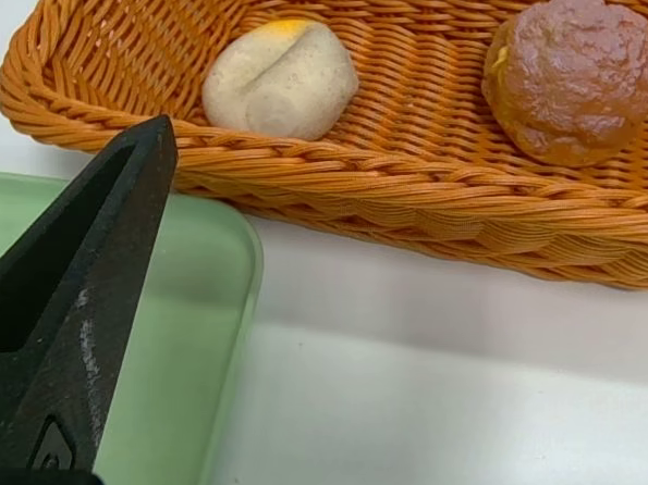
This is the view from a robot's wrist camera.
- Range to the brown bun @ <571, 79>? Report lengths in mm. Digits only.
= 282
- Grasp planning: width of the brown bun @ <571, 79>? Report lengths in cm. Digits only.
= 7.2
